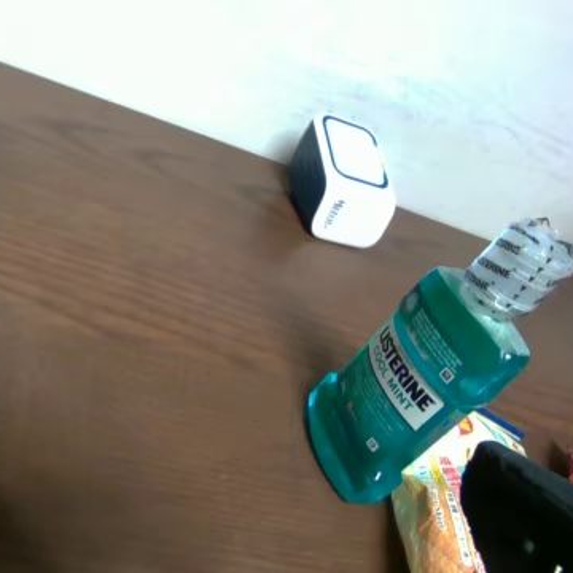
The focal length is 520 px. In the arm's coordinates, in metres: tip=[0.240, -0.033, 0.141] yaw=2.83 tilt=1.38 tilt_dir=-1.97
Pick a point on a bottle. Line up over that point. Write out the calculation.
Bottle: at (444, 355)
Spot straight below the gripper: below the picture
Error right in the picture ≈ 0.135 m
Error up in the picture ≈ 0.118 m
Picture right, in the arm's axes = (cos(yaw), sin(yaw)) = (cos(2.83), sin(2.83)) = (-0.952, 0.307)
Picture up, in the arm's axes = (-sin(yaw), cos(yaw)) = (-0.307, -0.952)
Move = error right × picture right + error up × picture up = 0.135 × (-0.952, 0.307) + 0.118 × (-0.307, -0.952) = (-0.165, -0.071) m
Goal = tip + move = (0.240, -0.033) + (-0.165, -0.071) = (0.075, -0.104) m
Length of the move = √((-0.165)² + (-0.071)²) = 0.180 m
Already lined up (within 0.02 m)? 0.180 ≥ 0.02, so no
